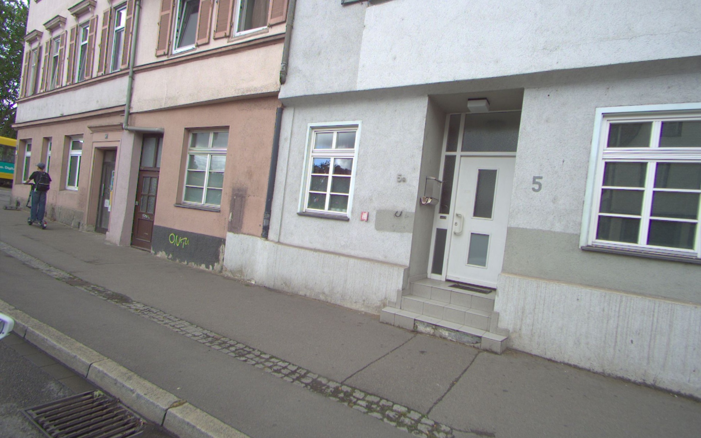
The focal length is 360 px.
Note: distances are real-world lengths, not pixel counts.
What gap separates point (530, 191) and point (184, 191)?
7640 mm

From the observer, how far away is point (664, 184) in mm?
4116

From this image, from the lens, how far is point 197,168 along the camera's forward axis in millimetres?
8620

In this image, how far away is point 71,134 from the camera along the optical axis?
1213 cm

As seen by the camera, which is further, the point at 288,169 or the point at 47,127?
the point at 47,127

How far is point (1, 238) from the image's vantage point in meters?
8.46

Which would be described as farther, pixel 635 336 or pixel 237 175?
pixel 237 175

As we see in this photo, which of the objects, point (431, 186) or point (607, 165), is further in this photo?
point (431, 186)

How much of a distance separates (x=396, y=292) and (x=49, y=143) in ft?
50.7

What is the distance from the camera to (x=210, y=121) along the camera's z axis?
8214 millimetres

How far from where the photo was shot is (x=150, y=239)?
9.64 metres

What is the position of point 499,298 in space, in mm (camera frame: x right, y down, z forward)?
(2167, 986, 5304)

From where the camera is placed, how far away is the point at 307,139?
22.5 ft

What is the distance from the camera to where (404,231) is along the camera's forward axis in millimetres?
5699

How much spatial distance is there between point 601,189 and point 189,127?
327 inches

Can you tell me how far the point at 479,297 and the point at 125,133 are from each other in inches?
396

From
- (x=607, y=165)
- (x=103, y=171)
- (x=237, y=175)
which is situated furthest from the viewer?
(x=103, y=171)

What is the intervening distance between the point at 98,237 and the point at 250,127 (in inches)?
254

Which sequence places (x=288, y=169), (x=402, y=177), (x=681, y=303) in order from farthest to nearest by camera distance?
(x=288, y=169) > (x=402, y=177) > (x=681, y=303)

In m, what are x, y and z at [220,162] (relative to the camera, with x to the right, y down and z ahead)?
(-2.99, -1.45, 8.20)

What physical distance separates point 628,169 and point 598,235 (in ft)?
2.73

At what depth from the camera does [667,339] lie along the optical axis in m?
3.85

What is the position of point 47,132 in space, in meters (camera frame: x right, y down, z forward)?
(-11.44, -3.48, 13.52)
